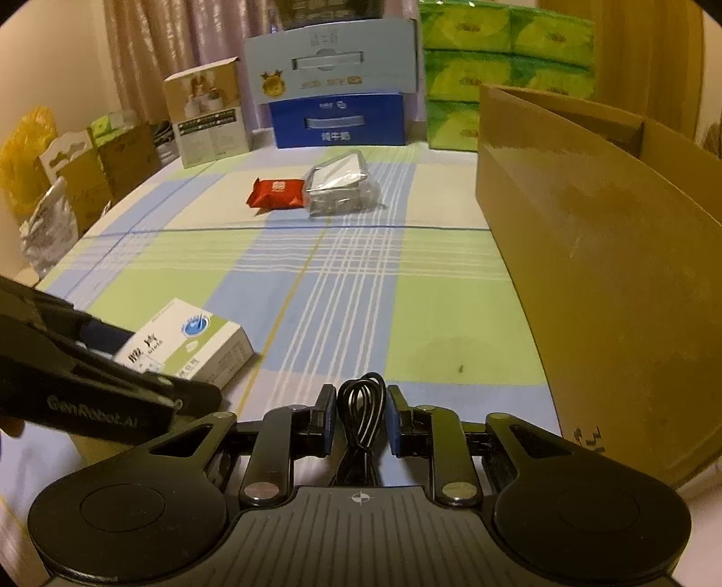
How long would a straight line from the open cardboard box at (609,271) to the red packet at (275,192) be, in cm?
32.3 centimeters
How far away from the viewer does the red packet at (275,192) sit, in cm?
34.1 centimeters
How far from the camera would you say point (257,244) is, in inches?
11.9 inches
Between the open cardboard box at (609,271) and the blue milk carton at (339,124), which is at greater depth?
the blue milk carton
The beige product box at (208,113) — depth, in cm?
46.8 centimeters
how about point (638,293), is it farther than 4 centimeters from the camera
yes
